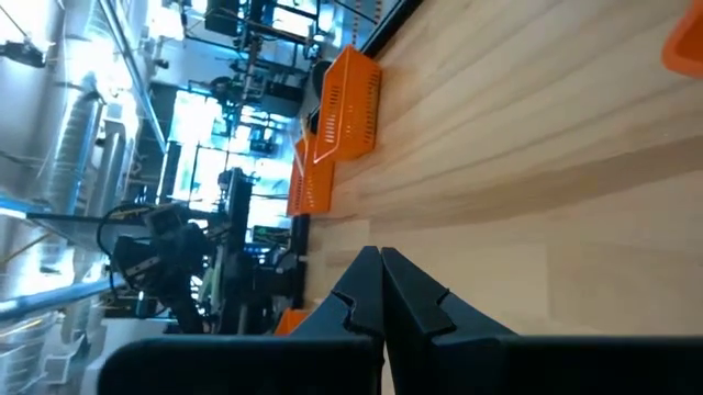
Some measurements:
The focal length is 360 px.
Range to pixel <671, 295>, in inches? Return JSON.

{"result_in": 6.2}

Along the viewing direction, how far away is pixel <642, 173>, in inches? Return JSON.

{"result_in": 7.0}

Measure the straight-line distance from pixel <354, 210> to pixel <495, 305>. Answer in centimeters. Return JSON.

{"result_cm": 30.4}

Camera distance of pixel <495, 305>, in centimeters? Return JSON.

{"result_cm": 25.2}

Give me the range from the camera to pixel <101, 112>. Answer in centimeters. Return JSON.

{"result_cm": 380.6}

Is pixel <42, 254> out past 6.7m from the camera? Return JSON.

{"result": false}

